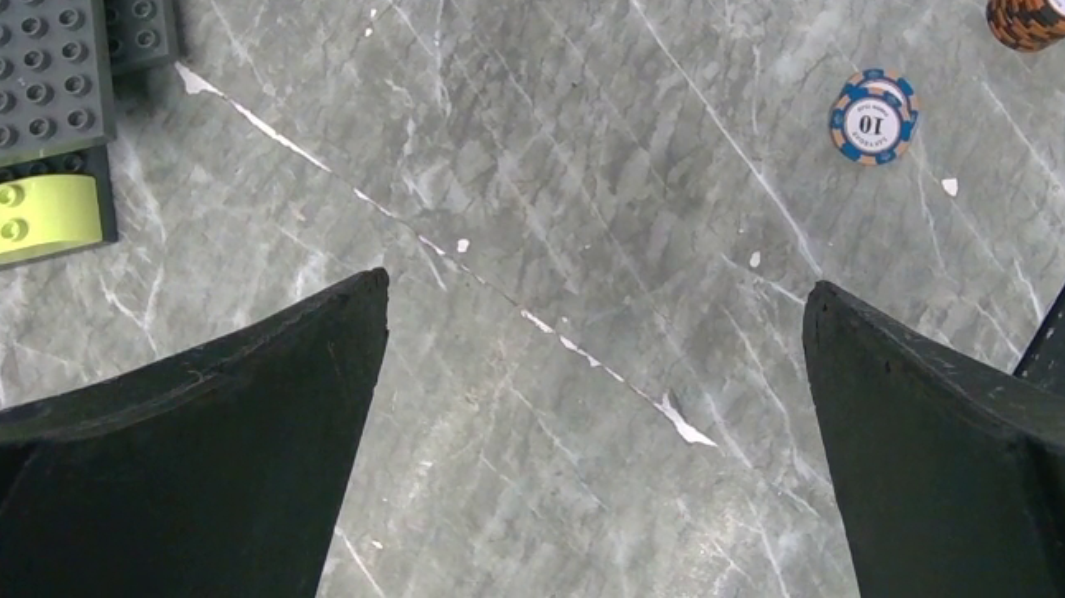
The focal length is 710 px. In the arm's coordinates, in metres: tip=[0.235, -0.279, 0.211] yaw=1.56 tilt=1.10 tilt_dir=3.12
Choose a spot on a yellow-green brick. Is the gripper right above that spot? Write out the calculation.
Yellow-green brick: pixel (30, 218)
Going straight down, the gripper lands at: (601, 330)
Error right in the picture ≈ -0.257 m
Error up in the picture ≈ 0.046 m
Picture right, in the arm's axes = (cos(yaw), sin(yaw)) = (cos(1.56), sin(1.56)) = (0.011, 1.000)
Picture up, in the arm's axes = (-sin(yaw), cos(yaw)) = (-1.000, 0.011)
Move = error right × picture right + error up × picture up = -0.257 × (0.011, 1.000) + 0.046 × (-1.000, 0.011) = (-0.049, -0.256) m
New position = tip + move = (0.235, -0.279) + (-0.049, -0.256) = (0.186, -0.535) m
Distance to move = √((-0.049)² + (-0.256)²) = 0.261 m
Lined up (within 0.02 m)? 0.261 ≥ 0.02, so no
